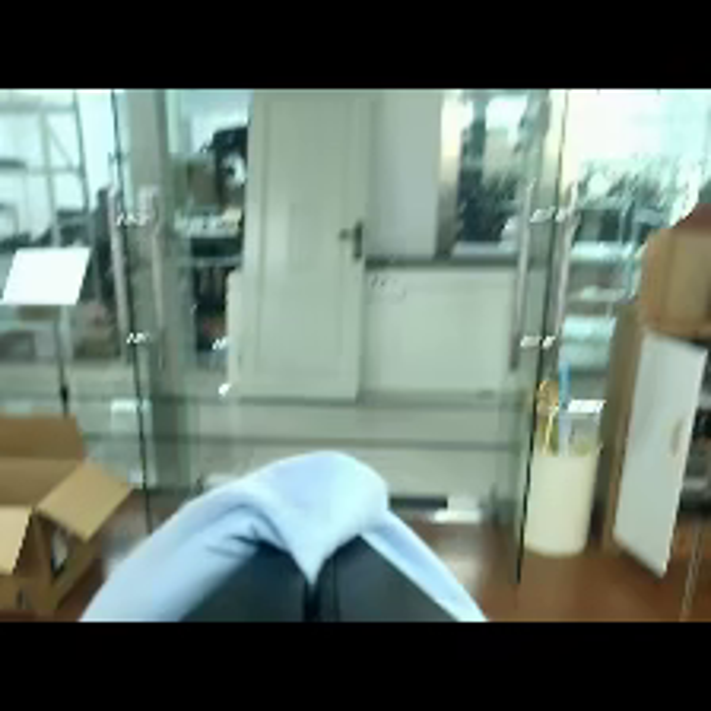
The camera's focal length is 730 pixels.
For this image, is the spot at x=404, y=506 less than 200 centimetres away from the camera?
no
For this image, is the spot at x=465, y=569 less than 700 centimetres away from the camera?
yes
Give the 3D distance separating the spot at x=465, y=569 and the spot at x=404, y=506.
54 centimetres
